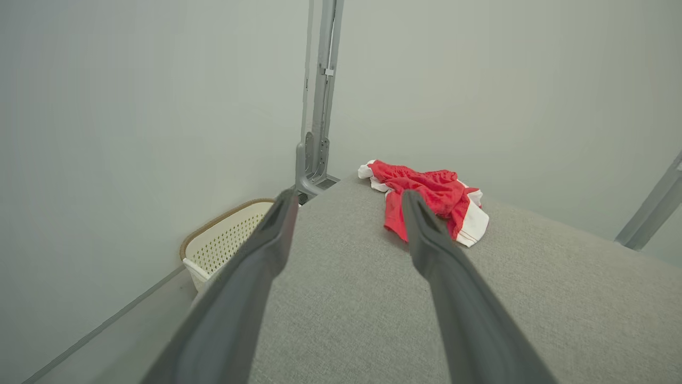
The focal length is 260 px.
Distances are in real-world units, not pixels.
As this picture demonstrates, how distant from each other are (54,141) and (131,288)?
32.5 centimetres

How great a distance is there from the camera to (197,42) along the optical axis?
0.481m

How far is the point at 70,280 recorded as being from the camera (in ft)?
1.340

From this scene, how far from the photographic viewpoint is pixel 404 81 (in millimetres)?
820

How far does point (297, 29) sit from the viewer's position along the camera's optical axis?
72.2 cm

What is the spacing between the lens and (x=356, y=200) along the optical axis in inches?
18.00

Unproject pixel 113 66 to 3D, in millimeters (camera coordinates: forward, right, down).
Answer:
(375, -336, -172)

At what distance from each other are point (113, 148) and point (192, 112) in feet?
0.507

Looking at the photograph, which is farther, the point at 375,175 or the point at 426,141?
the point at 426,141

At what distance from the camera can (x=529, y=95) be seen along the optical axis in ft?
2.197

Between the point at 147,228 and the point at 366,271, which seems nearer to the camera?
the point at 366,271

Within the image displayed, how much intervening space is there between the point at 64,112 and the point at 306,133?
77.0cm

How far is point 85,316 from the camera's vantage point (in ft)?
1.463

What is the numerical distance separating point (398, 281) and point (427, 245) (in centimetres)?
25.4

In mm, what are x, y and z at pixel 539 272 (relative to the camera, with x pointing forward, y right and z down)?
(334, 262, 118)

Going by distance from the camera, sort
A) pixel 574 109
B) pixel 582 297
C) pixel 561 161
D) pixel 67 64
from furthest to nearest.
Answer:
pixel 561 161 → pixel 574 109 → pixel 67 64 → pixel 582 297

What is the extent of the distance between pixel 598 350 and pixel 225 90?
0.718 meters

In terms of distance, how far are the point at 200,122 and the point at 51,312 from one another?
40.9cm

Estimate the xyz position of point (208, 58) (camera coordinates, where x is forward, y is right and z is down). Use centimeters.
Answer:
(51.1, -25.9, -24.6)

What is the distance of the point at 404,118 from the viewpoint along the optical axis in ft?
2.833

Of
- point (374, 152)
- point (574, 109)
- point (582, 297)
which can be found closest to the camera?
point (582, 297)

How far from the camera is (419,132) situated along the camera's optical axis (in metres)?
0.853
